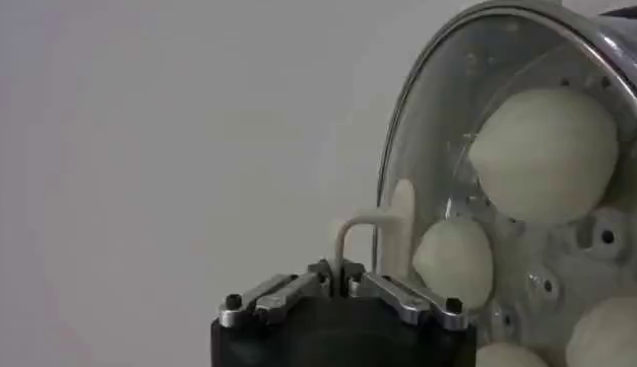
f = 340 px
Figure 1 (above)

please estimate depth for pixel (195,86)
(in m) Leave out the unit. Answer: 0.46
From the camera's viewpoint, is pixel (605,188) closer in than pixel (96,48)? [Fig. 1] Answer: Yes
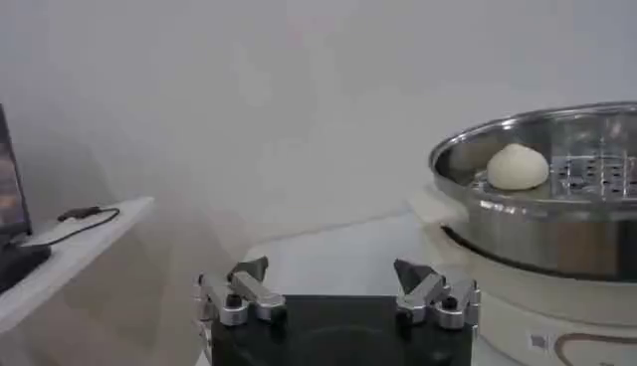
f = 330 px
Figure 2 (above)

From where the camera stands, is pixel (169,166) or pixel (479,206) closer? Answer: pixel (479,206)
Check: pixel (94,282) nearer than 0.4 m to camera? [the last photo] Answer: No
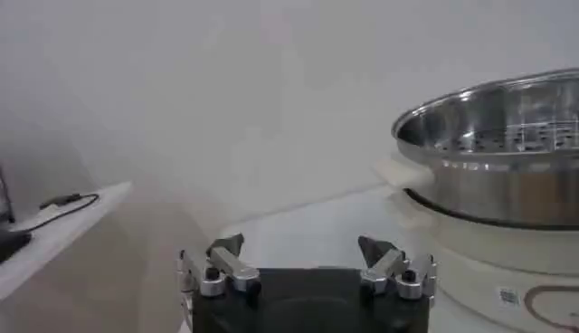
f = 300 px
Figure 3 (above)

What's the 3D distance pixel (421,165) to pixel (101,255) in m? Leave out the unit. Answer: 0.93
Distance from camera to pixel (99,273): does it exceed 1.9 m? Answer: No
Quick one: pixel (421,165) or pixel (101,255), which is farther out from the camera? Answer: pixel (101,255)
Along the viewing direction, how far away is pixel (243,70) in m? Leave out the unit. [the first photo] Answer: 0.46
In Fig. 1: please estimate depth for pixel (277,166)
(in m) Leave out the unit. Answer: 0.50
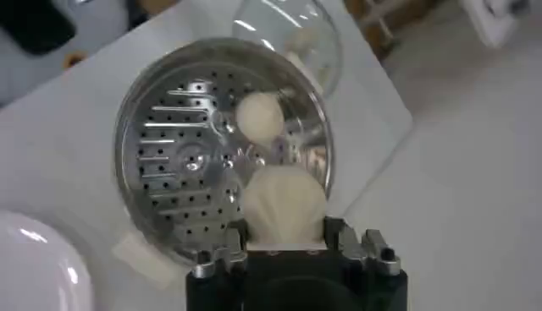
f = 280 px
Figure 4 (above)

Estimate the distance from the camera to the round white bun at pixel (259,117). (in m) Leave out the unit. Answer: 0.36
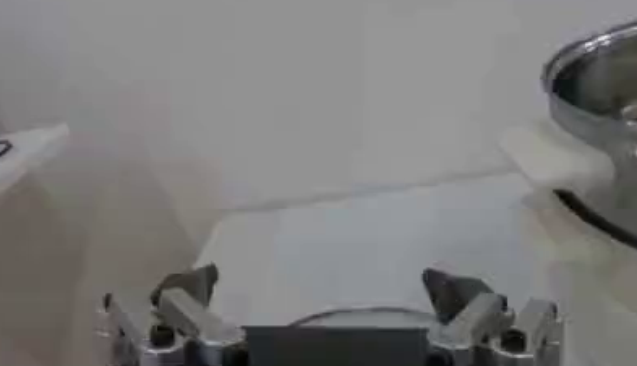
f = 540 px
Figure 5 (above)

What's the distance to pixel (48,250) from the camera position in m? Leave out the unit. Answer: 0.91
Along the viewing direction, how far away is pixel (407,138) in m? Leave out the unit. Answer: 0.73
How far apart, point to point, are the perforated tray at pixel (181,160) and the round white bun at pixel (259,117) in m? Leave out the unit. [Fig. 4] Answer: 0.13
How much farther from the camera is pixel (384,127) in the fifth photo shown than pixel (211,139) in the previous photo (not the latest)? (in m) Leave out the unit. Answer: 0.31
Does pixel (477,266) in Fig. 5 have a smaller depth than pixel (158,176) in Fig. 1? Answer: No
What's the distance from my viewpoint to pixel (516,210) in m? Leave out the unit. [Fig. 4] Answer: 0.42
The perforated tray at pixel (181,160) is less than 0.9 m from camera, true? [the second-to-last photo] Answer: Yes
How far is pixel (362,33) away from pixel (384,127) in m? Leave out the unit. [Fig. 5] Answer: 0.13
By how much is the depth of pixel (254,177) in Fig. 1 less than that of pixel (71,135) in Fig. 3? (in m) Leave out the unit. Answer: 0.25
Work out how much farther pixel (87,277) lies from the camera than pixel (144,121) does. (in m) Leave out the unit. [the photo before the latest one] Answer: 0.06
